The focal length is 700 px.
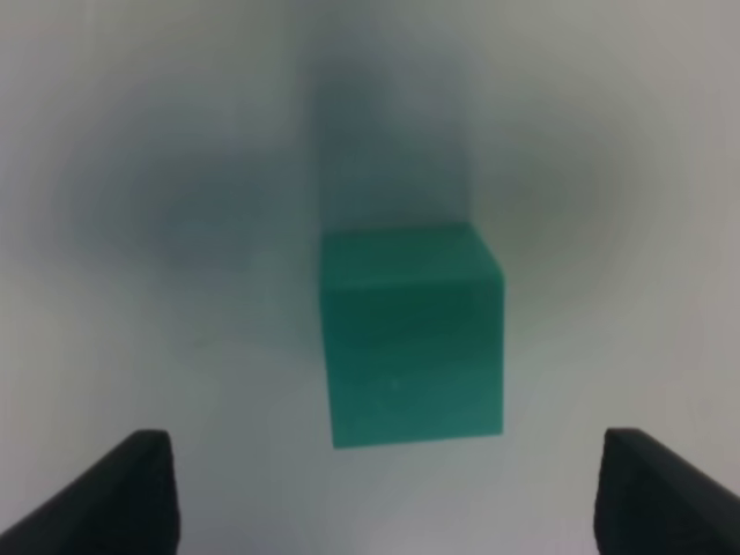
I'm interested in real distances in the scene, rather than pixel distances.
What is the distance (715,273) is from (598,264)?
0.033 m

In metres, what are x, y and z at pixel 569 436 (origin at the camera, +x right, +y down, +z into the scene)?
(0.057, 0.045, 0.207)

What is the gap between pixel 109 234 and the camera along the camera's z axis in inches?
7.13

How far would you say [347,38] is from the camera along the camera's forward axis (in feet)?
0.558

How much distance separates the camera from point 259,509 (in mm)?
208

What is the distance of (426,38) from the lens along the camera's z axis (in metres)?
0.171

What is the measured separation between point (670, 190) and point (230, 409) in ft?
0.438

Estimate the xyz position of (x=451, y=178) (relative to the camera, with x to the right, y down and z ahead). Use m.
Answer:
(0.020, -0.027, 0.183)

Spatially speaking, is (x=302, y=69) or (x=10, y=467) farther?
(x=10, y=467)

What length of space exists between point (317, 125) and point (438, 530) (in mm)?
125

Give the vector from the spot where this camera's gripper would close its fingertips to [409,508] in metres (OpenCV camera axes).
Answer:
(0.007, 0.038, 0.087)

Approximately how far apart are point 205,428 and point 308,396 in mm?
30

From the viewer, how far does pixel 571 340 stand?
198 millimetres

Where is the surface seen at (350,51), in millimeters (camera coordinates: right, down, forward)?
(-6, -56, 171)

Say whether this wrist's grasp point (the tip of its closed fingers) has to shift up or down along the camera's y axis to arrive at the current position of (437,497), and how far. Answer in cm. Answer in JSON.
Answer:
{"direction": "down", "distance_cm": 3.4}

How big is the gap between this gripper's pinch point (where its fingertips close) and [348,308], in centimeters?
3.6

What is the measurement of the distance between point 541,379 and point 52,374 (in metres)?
0.135

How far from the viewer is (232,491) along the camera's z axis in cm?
20.6

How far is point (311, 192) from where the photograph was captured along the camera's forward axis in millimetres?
183

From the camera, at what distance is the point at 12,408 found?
0.194 metres

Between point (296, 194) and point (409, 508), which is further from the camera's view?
point (409, 508)

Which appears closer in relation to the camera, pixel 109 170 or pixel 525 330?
pixel 109 170

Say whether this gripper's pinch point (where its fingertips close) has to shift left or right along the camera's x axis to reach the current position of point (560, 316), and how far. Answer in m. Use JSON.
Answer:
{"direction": "right", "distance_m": 0.048}

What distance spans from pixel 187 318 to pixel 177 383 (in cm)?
1.9

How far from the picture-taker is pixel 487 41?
17.2 centimetres
